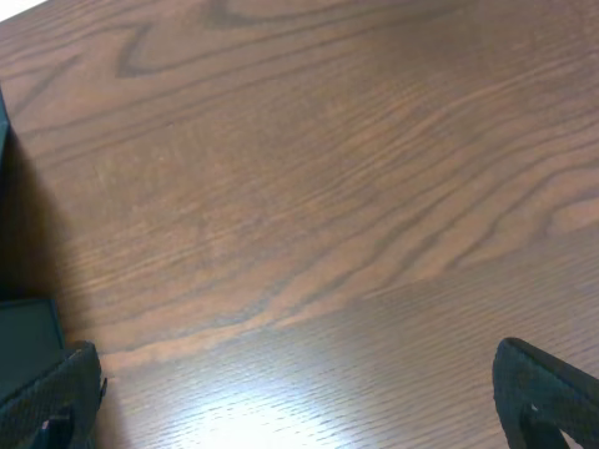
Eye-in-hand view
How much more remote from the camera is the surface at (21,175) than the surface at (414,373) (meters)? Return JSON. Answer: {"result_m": 0.052}
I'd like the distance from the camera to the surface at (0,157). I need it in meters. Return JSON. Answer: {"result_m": 0.343}
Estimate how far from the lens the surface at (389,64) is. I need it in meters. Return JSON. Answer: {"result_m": 0.327}
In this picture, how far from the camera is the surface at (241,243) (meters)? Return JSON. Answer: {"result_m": 0.333}
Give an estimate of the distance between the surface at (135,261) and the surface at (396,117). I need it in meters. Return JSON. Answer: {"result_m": 0.248}
